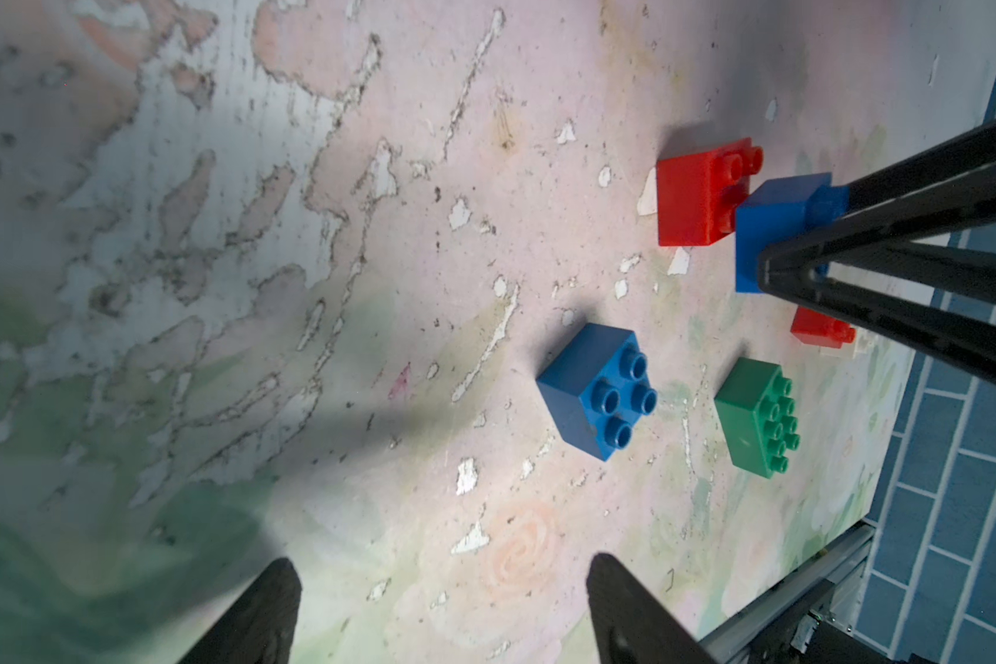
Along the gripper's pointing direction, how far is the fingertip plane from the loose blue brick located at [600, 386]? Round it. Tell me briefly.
4 centimeters ahead.
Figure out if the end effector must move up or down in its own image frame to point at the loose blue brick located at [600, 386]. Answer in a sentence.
Move the hand up.
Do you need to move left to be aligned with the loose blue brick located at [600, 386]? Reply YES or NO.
NO
